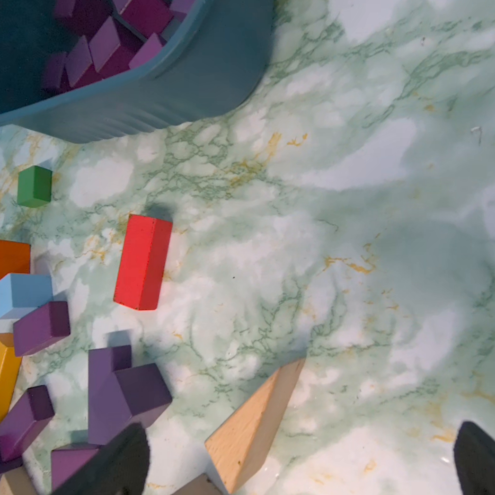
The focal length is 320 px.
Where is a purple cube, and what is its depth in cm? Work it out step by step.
Pixel: (115, 44)
Endpoints: (96, 70), (128, 29)
Apparent span = √((128 - 96)² + (70 - 29)²) = 52 px
Real span ≈ 3.7 cm
Distance = focal length × real span / apparent span = 320 × 3.7 / 52 = 22.8 cm
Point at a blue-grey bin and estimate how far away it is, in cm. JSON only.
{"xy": [204, 73], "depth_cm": 16.9}
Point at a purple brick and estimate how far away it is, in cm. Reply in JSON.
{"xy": [43, 328], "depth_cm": 25.9}
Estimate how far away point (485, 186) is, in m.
0.146
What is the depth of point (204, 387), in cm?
20.0
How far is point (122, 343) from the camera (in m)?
0.236
